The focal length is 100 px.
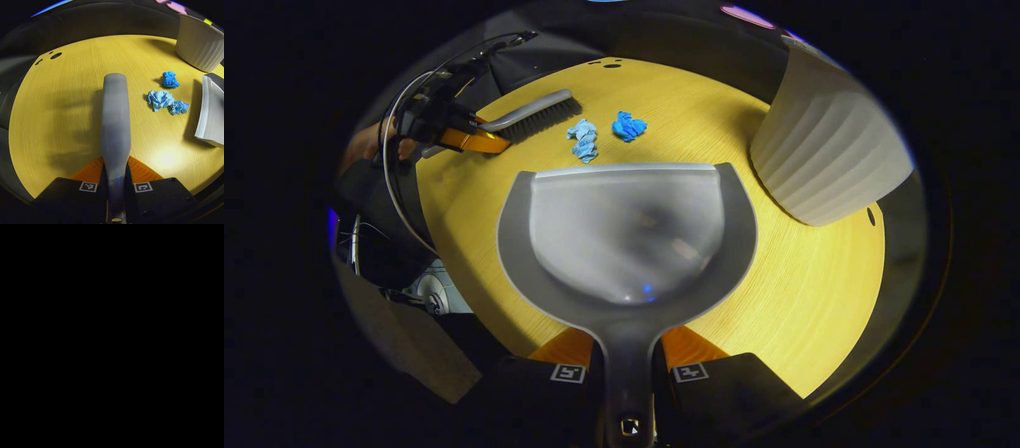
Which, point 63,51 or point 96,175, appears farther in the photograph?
point 63,51

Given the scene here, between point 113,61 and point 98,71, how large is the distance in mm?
62

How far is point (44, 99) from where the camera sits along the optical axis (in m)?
0.215

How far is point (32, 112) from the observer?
0.203 metres

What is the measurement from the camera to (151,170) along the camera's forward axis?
91 mm

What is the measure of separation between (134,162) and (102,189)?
6.6cm

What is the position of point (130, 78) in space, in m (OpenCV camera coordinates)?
(0.043, -0.092, 0.220)

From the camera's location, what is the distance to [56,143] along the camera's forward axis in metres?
0.170

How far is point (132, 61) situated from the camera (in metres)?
0.246

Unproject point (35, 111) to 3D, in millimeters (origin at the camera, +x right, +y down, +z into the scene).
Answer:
(-200, -2, 203)

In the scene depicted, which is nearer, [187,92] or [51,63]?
[187,92]

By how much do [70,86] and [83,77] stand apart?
43mm

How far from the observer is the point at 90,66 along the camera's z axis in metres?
0.246

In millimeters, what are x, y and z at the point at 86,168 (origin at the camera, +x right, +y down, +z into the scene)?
(-33, 79, 103)

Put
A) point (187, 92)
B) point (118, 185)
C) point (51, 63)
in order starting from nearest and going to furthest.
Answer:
point (118, 185) < point (187, 92) < point (51, 63)

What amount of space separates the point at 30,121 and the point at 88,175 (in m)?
0.218

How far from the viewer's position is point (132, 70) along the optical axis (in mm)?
232

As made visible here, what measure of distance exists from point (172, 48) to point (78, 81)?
0.423m

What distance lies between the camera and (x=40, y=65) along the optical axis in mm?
288

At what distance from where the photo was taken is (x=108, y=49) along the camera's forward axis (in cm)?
28.2

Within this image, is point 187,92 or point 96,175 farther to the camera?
point 187,92

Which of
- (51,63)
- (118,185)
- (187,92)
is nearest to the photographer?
(118,185)

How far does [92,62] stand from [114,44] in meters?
0.152
